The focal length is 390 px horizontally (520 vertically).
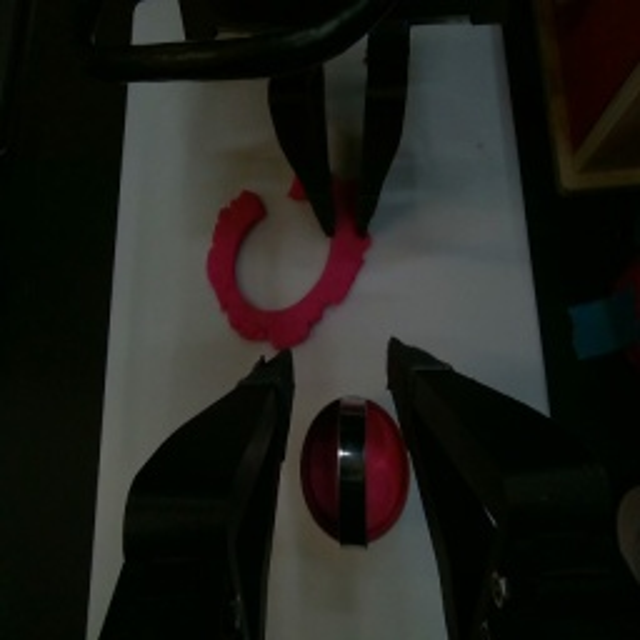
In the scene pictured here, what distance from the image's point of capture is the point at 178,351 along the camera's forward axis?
0.813 ft

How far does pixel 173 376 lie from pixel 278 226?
3.85 inches

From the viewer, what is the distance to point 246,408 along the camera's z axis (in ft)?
0.325

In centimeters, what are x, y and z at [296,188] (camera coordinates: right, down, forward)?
(-1.4, -6.6, 26.0)

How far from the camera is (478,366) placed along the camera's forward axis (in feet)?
0.739

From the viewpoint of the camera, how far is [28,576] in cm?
23.1

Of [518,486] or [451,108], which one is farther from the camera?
[451,108]

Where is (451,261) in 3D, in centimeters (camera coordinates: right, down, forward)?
(8.2, -2.7, 23.9)

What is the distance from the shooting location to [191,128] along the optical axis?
27.9cm

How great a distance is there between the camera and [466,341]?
22.9 centimetres

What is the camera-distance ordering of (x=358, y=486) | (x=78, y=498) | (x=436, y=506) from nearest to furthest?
(x=436, y=506)
(x=358, y=486)
(x=78, y=498)

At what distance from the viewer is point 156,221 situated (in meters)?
0.267

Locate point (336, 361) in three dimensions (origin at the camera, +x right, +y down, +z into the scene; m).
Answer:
(0.011, 0.018, 0.235)

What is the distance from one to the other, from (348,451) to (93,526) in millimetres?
169

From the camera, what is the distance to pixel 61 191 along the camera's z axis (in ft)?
0.925

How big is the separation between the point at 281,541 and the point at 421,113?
8.66 inches

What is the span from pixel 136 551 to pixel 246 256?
195mm

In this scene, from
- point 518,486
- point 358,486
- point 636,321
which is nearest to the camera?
point 518,486

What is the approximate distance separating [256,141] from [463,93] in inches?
5.60

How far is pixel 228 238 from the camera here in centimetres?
25.7

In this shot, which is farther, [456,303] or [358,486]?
[456,303]

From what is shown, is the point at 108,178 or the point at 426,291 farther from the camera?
the point at 108,178

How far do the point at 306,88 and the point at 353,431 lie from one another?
120mm
